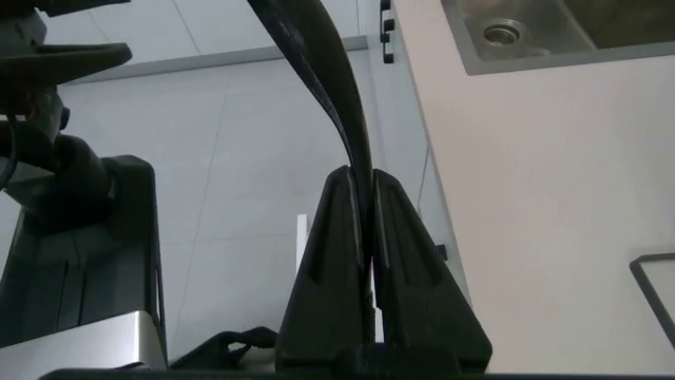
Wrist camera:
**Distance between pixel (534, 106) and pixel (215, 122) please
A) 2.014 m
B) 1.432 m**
B) 1.432 m

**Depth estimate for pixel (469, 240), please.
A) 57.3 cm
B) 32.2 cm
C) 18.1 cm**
B) 32.2 cm

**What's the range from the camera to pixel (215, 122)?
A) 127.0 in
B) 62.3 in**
B) 62.3 in

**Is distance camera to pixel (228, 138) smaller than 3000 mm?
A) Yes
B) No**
A) Yes

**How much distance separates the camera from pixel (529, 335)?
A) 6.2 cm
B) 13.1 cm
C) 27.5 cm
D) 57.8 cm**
C) 27.5 cm

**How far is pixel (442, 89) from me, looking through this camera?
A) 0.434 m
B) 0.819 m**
A) 0.434 m

